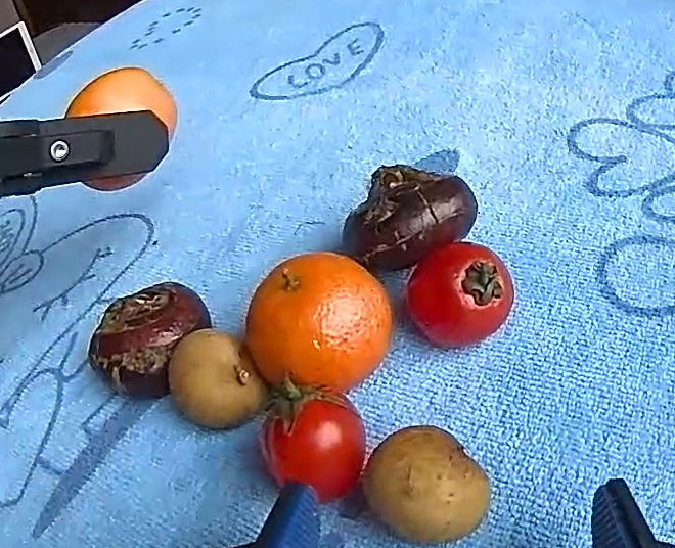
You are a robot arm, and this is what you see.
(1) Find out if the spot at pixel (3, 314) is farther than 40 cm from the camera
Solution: Nope.
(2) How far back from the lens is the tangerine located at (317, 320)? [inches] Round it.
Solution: I'd estimate 6 in.
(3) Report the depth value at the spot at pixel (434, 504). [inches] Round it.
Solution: 5 in from the camera.
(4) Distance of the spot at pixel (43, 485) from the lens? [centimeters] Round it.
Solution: The depth is 17 cm.
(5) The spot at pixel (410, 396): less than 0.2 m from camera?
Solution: Yep.
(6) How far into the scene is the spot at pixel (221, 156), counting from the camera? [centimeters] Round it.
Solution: That's 29 cm.
